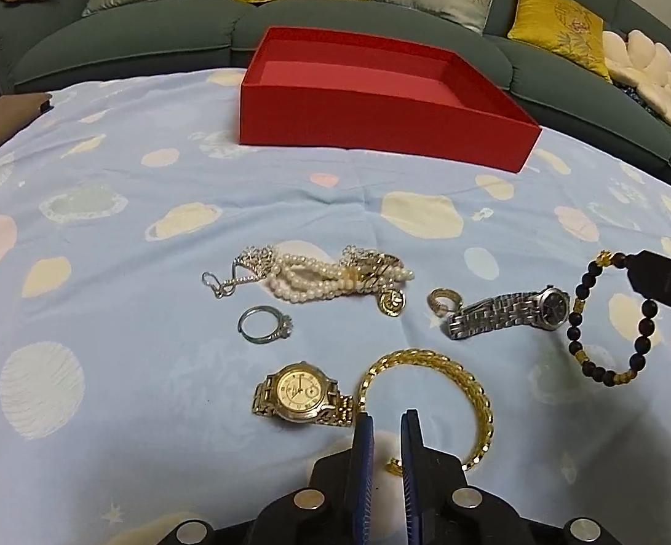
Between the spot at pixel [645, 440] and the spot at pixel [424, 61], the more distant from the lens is the spot at pixel [424, 61].
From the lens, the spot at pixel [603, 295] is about 21.4 centimeters away.
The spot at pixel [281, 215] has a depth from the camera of 21.8 centimeters.
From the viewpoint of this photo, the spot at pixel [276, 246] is 20.1 centimeters away.
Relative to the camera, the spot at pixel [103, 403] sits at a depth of 13.0 centimeters.
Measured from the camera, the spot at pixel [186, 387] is 14.1 centimeters away.
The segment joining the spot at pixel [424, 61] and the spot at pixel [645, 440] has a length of 47.8 centimeters.
